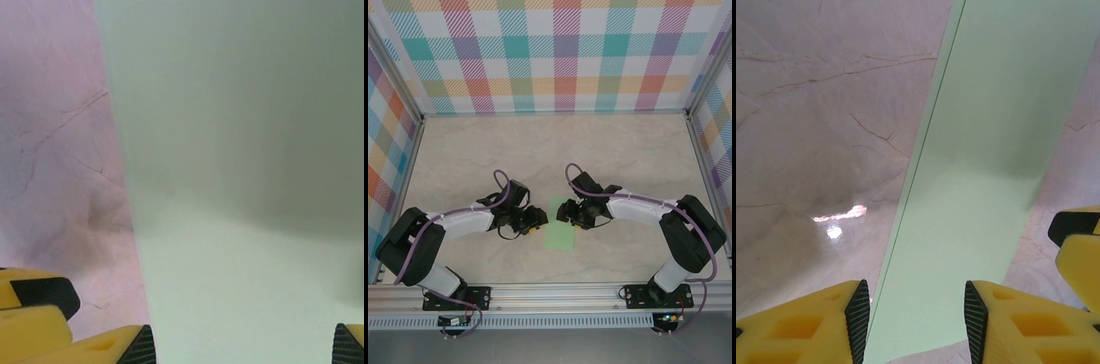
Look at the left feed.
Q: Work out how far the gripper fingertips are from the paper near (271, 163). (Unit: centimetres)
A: 4.9 cm.
